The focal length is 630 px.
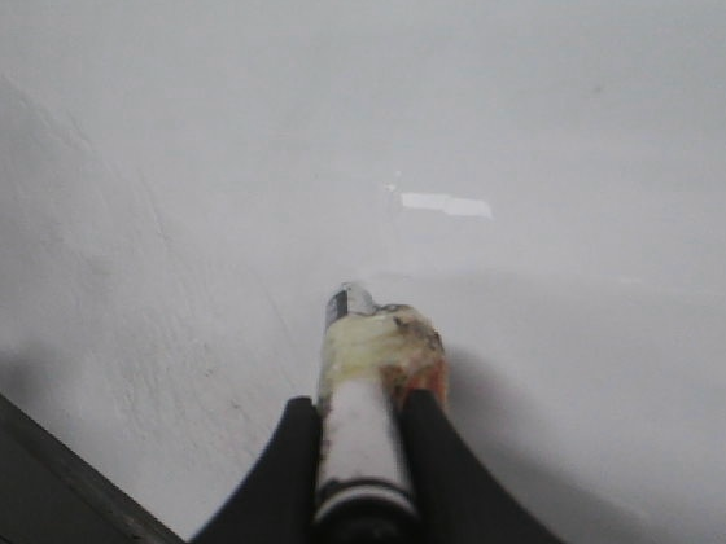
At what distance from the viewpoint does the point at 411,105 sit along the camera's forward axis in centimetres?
18.6

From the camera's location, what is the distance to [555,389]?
0.167m

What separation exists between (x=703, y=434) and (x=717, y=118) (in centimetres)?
7.0

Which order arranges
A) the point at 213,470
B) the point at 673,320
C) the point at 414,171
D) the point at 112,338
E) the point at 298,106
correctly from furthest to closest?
the point at 112,338 → the point at 213,470 → the point at 298,106 → the point at 414,171 → the point at 673,320

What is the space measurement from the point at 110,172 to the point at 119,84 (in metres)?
0.041

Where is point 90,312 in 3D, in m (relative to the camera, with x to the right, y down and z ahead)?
(-0.141, 0.021, 0.329)

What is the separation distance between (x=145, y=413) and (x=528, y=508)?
0.197m

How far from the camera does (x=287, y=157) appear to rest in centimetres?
22.2

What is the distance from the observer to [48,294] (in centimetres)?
35.8

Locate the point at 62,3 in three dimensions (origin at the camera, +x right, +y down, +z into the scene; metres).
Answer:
(-0.146, -0.131, 0.311)

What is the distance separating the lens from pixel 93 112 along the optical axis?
303 mm

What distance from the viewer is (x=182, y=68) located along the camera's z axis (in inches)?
10.03

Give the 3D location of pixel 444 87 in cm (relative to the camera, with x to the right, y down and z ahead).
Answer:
(2.3, -5.2, 17.8)

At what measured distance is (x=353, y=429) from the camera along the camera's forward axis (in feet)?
0.310

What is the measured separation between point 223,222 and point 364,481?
0.183 metres

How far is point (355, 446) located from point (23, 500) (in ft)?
3.892

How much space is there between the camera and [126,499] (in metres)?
0.326

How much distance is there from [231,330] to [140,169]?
0.289ft

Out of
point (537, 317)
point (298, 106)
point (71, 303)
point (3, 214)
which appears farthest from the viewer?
point (3, 214)

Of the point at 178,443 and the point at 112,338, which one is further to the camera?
the point at 112,338

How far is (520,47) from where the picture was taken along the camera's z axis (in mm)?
163

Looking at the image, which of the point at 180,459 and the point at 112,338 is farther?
the point at 112,338

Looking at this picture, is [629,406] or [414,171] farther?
[414,171]
